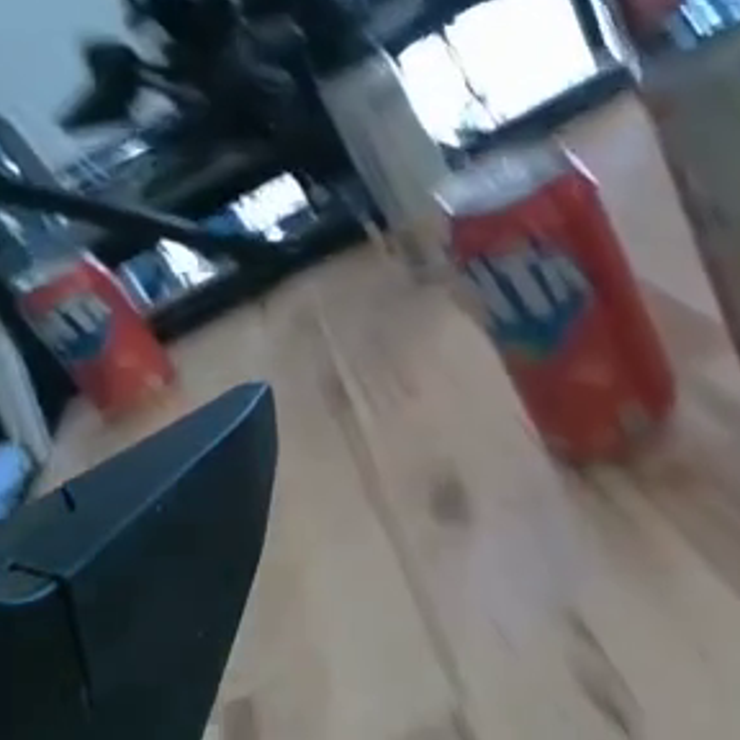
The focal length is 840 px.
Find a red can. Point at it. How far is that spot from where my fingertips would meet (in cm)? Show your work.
Where the fingertips would meet: pixel (562, 426), depth ≈ 10.9 cm
Red can: pixel (96, 332), depth ≈ 61.8 cm
Ahead = object depth - fingertip depth = 61.8 - 10.9 = 50.9 cm
Right of the fingertips ≈ -29.6 cm
Down from the fingertips ≈ 1.8 cm
Distance = sqrt(ahead^2 + right^2 + down^2) = sqrt(50.9^2 + (-29.6)^2 + 1.8^2) = 58.9 cm
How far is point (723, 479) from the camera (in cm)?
31.1
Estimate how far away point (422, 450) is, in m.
0.416
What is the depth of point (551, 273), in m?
0.307
